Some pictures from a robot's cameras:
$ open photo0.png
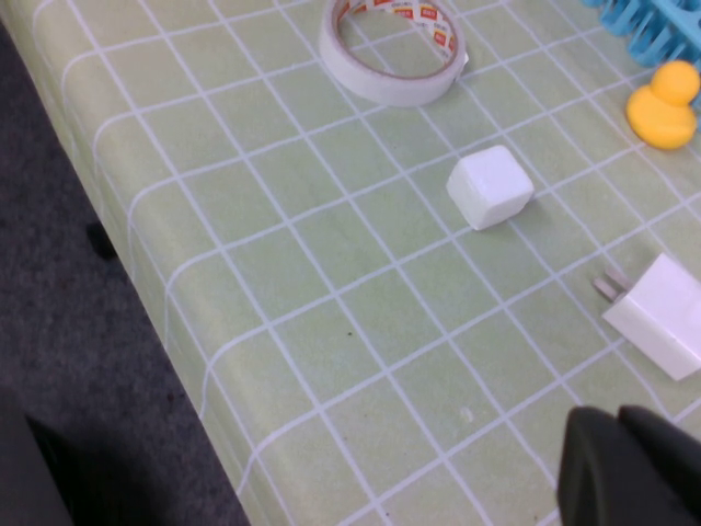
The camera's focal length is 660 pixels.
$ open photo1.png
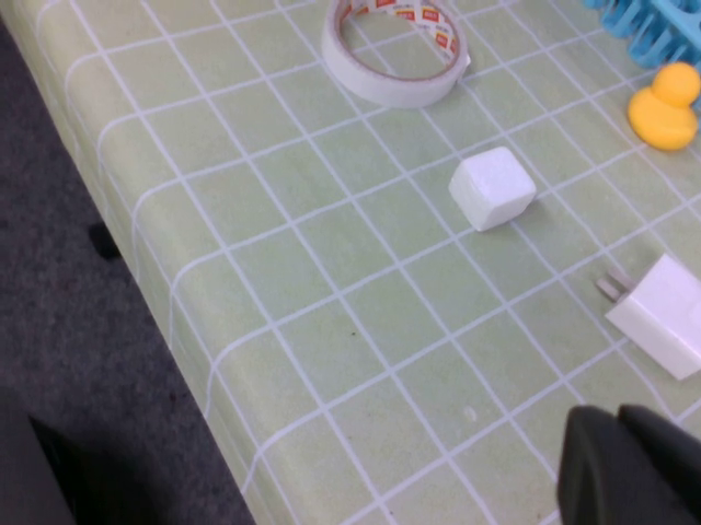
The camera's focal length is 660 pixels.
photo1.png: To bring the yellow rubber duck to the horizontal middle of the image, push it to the left.
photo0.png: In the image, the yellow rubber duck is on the right.
